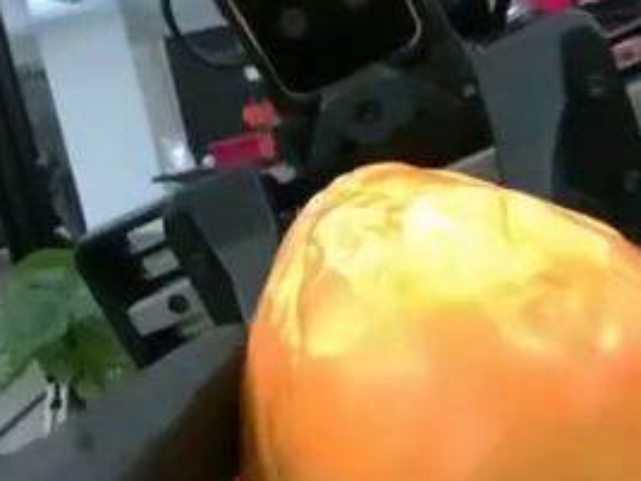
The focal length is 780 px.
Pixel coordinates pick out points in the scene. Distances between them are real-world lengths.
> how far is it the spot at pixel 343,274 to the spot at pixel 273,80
0.141 meters.
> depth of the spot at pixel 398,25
0.209 meters.
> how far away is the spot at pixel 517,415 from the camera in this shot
0.071 meters.
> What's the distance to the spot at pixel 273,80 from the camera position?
0.217 meters.
